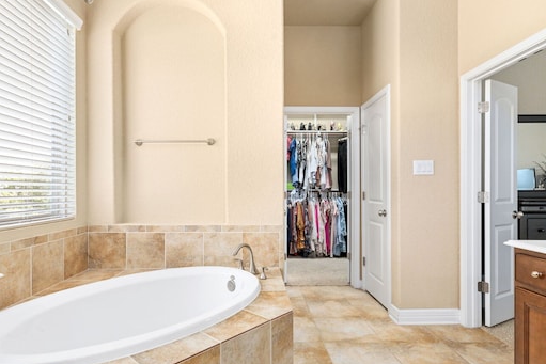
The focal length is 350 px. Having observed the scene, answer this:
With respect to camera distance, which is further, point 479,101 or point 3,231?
point 479,101

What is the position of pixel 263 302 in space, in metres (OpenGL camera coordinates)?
(-0.05, -0.57, -1.62)

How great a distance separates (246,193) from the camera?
2439mm

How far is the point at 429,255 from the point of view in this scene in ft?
8.79

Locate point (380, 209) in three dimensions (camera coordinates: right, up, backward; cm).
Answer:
(92, -24, -305)

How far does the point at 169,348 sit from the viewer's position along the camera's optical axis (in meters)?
1.14

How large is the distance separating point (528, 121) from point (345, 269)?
2.39 m

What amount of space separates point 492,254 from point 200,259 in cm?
208

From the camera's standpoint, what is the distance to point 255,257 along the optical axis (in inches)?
94.2

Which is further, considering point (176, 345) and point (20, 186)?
point (20, 186)

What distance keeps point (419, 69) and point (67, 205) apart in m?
2.64

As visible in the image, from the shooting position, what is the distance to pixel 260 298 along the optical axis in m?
1.68

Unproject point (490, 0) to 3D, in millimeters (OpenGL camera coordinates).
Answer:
(1386, 1157, -2353)

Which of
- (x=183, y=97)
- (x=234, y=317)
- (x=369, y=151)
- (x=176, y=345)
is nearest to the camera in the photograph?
(x=176, y=345)

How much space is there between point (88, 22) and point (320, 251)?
3663 millimetres

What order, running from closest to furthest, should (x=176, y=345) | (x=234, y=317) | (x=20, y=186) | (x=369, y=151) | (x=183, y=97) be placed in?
(x=176, y=345) < (x=234, y=317) < (x=20, y=186) < (x=183, y=97) < (x=369, y=151)

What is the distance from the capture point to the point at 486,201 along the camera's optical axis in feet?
8.44

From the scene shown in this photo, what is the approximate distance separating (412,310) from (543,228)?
1449mm

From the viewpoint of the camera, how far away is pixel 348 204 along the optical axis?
3659mm

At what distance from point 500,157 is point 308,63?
6.26ft

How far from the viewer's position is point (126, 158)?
2478 millimetres

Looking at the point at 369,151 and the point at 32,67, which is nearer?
the point at 32,67

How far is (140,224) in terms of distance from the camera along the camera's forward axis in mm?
2392
